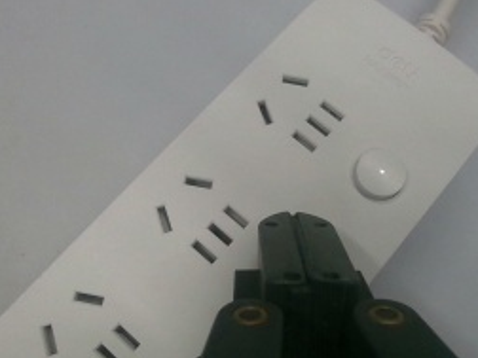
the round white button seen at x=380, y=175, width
1.4 cm
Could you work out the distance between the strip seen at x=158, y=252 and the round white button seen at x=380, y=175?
6.4 cm
